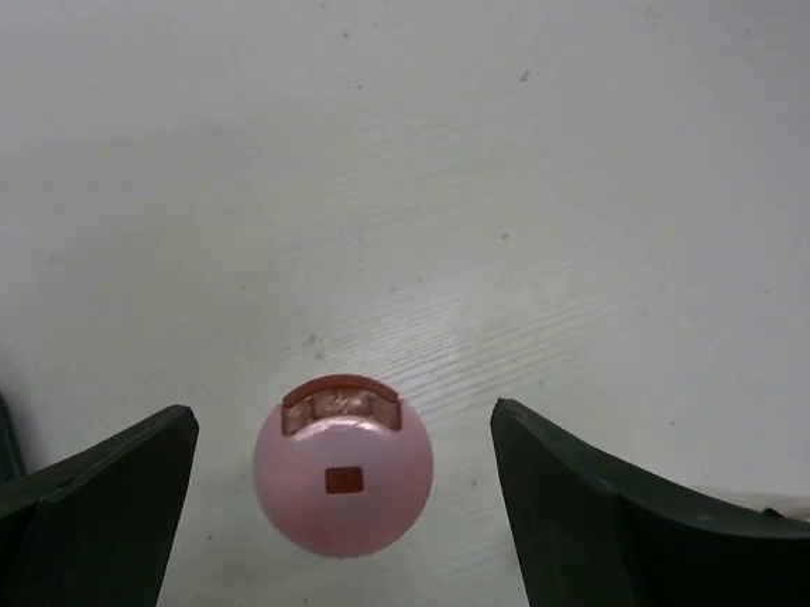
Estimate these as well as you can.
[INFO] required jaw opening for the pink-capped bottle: 4.5 centimetres
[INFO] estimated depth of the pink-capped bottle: 14.0 centimetres
